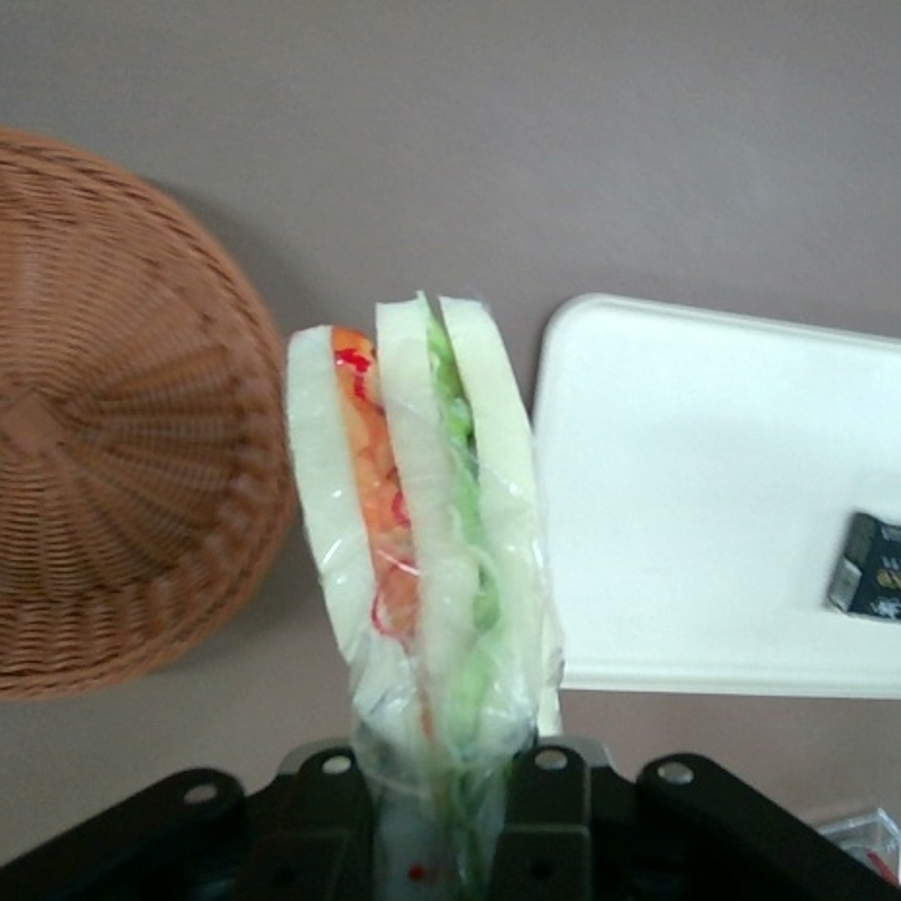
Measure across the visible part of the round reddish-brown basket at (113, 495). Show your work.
Actual size: about 27.3 cm
Edge pixels: (112, 163), (112, 683)
Size in pixels = 683 - 163 = 520 px
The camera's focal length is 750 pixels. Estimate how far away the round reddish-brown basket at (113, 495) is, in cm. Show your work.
Depth = focal length * actual size / size in pixels = 750 * 27.3 / 520 = 39.4 cm
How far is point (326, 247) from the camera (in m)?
0.434
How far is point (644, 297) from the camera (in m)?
0.476
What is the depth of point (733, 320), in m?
0.489
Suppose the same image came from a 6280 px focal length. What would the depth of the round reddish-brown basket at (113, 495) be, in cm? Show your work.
Depth = focal length * actual size / size in pixels = 6280 * 27.3 / 520 = 329.7 cm
